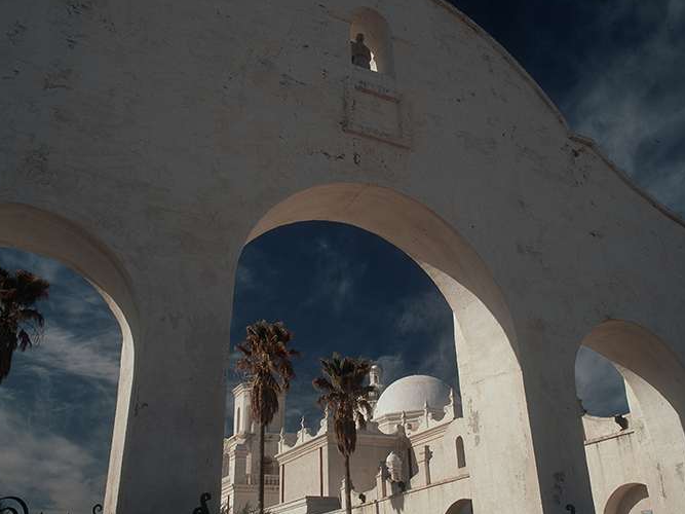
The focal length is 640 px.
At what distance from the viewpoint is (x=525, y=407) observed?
7620 mm

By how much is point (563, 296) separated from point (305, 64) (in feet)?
15.2

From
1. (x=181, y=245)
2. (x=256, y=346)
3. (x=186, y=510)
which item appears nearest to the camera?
(x=186, y=510)

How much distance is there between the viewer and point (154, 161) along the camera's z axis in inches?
261

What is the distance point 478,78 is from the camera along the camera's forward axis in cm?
1004

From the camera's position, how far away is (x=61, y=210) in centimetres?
596

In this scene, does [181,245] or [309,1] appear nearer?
[181,245]

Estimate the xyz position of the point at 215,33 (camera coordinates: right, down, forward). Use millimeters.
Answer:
(-1560, -2737, 7840)

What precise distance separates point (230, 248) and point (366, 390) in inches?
762

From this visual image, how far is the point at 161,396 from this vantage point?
5602 millimetres

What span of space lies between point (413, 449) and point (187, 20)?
101 ft

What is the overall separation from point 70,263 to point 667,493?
8.79 metres

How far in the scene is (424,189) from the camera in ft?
27.4

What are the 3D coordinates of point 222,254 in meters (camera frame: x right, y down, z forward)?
(-1.21, -0.03, 6.46)

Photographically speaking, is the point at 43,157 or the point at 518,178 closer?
the point at 43,157

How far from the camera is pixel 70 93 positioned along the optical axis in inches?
259

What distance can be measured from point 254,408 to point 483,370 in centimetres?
1421

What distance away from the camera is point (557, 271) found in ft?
29.1

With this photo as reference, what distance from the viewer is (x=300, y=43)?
843 centimetres

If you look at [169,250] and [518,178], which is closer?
[169,250]

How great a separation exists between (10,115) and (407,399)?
41257 millimetres

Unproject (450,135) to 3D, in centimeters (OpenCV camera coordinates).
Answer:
(153, -173, 909)

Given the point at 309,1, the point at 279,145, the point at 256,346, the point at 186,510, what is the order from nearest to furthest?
the point at 186,510
the point at 279,145
the point at 309,1
the point at 256,346
